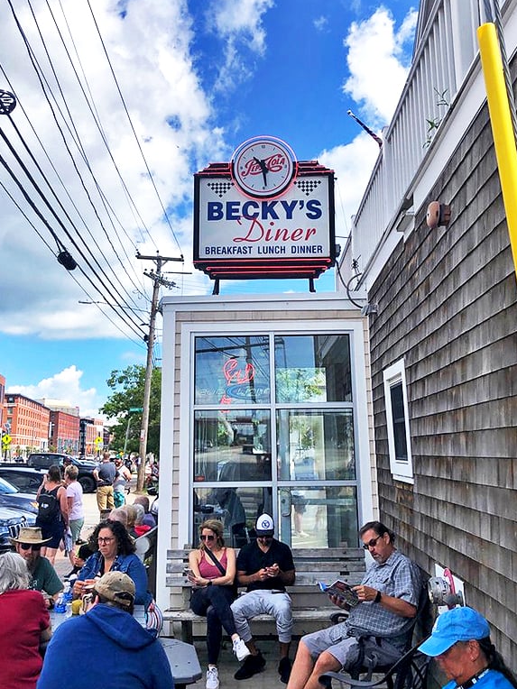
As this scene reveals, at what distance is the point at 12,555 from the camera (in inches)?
139

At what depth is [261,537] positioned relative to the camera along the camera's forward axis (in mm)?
5490

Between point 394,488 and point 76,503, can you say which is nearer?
point 394,488

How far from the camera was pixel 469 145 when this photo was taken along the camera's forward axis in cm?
326

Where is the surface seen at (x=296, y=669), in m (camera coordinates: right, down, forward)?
(0.23, 1.98, 4.11)

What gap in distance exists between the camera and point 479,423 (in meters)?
3.21

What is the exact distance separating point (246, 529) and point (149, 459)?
2936 centimetres

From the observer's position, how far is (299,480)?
647cm

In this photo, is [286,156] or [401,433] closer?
[401,433]

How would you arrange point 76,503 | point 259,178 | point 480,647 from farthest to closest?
point 76,503, point 259,178, point 480,647

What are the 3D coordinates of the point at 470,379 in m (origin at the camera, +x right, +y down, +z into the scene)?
(1.06, 0.17, 3.34)

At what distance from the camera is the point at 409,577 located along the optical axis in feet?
13.8

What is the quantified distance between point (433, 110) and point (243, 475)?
3.84 m

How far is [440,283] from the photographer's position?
387 cm

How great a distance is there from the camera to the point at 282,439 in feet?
21.5

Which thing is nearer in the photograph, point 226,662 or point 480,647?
point 480,647

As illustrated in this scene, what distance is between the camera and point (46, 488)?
9181 mm

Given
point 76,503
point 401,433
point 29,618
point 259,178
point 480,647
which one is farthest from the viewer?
point 76,503

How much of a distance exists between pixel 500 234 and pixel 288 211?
15.3 ft

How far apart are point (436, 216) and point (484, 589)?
1931mm

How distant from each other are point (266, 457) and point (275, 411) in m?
0.46

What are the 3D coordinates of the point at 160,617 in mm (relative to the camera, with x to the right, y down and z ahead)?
(-638, 1766, 4350)

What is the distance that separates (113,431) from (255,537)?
147 feet
